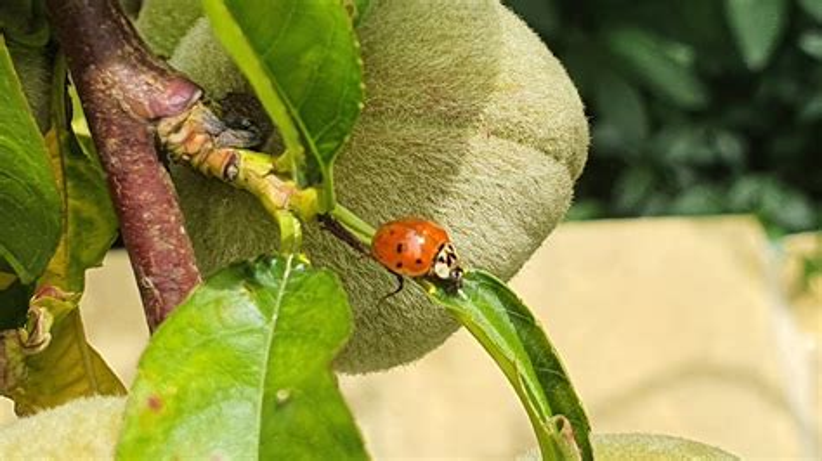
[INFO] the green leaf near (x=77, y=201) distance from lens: 158 mm
